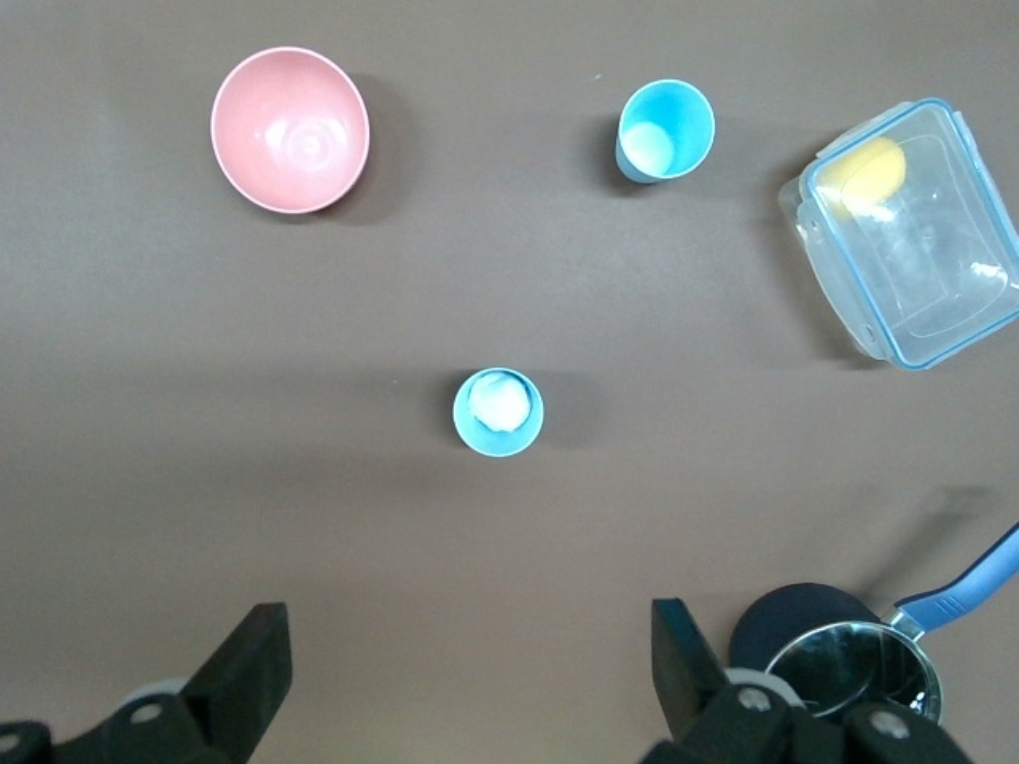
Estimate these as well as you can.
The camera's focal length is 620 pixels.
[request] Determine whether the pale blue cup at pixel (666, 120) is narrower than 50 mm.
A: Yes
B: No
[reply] B
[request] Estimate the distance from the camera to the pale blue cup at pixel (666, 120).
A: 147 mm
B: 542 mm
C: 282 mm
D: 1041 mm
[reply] B
